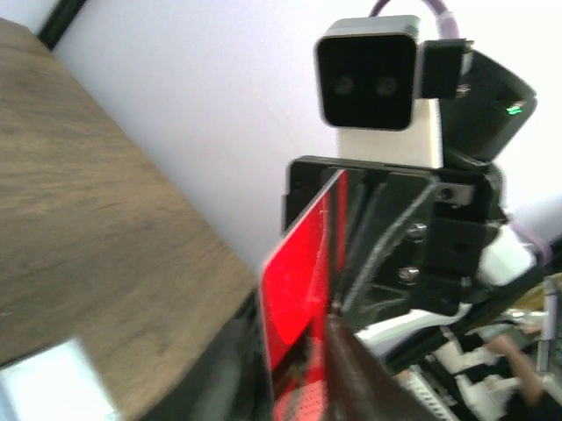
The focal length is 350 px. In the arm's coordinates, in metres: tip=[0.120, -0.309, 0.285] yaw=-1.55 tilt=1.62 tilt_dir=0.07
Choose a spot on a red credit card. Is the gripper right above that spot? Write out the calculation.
Red credit card: pixel (299, 267)
Where the gripper would land: (286, 338)
Error right in the picture ≈ -0.018 m (as if seen from straight overhead; perspective puts the point's pixel right of the landing spot)
Error up in the picture ≈ -0.009 m (as if seen from straight overhead; perspective puts the point's pixel above the landing spot)
Picture right, in the arm's axes = (cos(yaw), sin(yaw)) = (cos(-1.55), sin(-1.55)) = (0.021, -1.000)
Picture up, in the arm's axes = (-sin(yaw), cos(yaw)) = (1.000, 0.021)
Move = error right × picture right + error up × picture up = -0.018 × (0.021, -1.000) + (-0.009) × (1.000, 0.021) = (-0.009, 0.018) m
Goal = tip + move = (0.120, -0.309) + (-0.009, 0.018) = (0.111, -0.291) m
Length of the move = √((-0.009)² + 0.018²) = 0.02012 m
Lined up (within 0.02 m)? 0.02012 ≥ 0.02, so no
